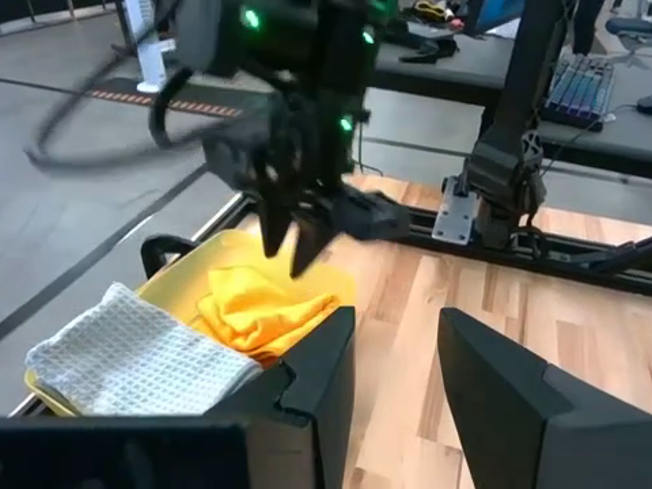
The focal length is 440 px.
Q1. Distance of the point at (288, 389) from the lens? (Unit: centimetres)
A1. 6.5 cm

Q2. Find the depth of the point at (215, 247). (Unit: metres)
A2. 0.584 m

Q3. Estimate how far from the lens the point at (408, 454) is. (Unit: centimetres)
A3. 37.3 cm

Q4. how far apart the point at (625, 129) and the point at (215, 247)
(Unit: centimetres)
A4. 78.2 cm

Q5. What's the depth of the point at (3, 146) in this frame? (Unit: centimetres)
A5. 271.7 cm

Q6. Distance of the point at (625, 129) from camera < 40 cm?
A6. no

